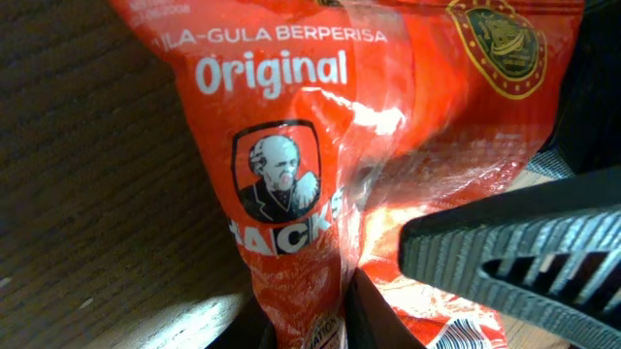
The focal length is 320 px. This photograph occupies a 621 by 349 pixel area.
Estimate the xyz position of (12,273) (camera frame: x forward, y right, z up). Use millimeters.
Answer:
(70, -67, -22)

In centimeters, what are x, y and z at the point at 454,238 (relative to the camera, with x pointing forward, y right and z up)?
(6.6, 3.0, -1.4)

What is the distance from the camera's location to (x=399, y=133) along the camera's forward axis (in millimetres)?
78

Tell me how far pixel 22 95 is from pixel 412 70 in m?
0.085

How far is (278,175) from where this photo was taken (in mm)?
60

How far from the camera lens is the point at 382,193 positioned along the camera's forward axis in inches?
3.65

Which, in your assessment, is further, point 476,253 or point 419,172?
point 419,172

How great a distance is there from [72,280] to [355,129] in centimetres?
7.7

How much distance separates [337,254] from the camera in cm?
7.2

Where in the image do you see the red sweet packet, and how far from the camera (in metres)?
(320, 126), 0.061 metres

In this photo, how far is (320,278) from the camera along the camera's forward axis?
0.070 meters

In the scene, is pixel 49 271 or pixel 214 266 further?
pixel 214 266

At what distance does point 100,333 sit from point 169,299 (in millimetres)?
18

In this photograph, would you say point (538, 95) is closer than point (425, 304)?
Yes

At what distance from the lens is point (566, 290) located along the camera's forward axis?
0.210 ft

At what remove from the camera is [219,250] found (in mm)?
94

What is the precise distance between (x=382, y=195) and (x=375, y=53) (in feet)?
0.140

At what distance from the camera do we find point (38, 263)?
0.236 feet
